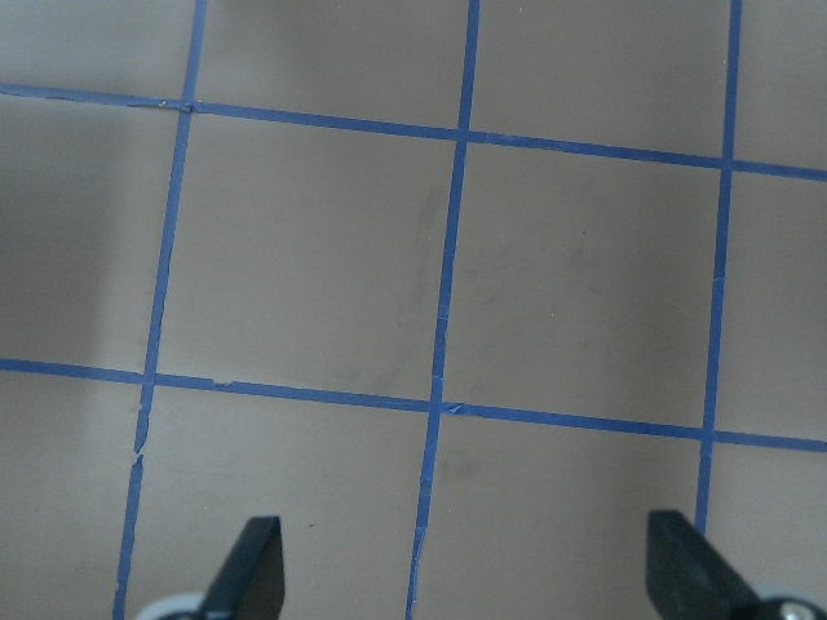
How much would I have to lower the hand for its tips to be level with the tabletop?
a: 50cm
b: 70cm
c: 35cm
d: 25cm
c
